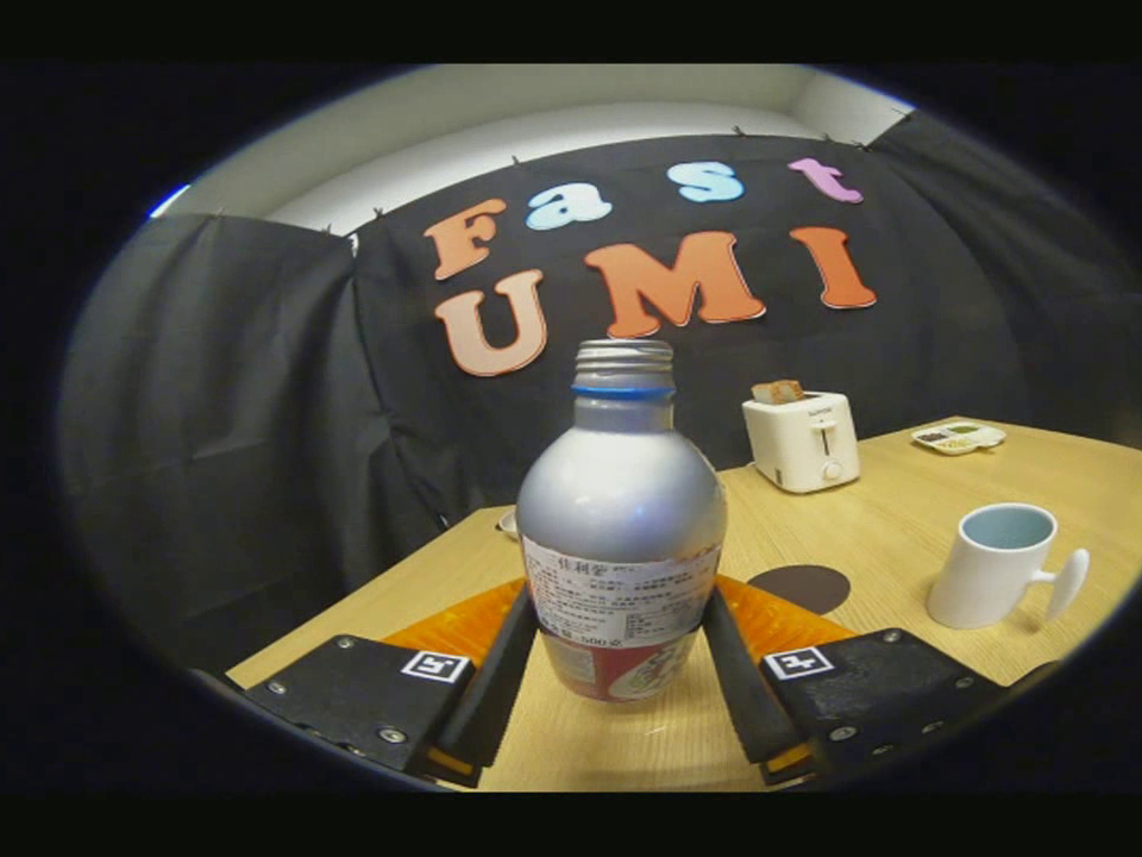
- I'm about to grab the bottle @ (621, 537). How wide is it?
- 6.0 cm
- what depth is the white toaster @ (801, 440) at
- 51.9 cm
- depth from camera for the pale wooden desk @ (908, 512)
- 36.5 cm
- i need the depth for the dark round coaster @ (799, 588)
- 31.4 cm
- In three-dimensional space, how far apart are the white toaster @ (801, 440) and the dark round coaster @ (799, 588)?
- 28.1 cm
